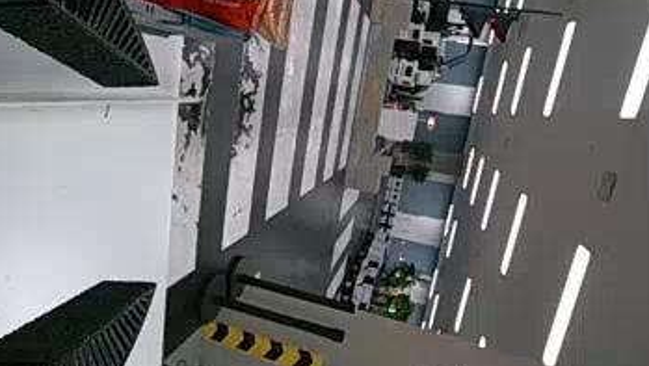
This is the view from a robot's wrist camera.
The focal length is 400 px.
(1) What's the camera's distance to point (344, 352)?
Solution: 2.57 m
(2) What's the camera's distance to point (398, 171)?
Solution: 14.37 m
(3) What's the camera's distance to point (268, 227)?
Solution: 3.43 m
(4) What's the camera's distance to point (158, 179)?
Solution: 0.57 m
